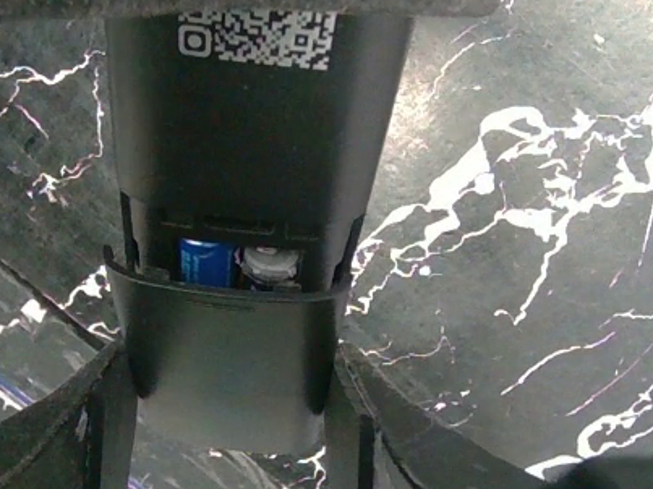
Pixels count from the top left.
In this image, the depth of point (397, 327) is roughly 30.0 cm.
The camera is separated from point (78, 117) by 26.8 cm.
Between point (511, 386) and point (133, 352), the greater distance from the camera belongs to point (511, 386).
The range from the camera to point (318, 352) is 12.2 cm.
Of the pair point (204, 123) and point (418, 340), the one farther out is point (418, 340).
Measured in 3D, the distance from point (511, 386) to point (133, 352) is 21.7 cm.
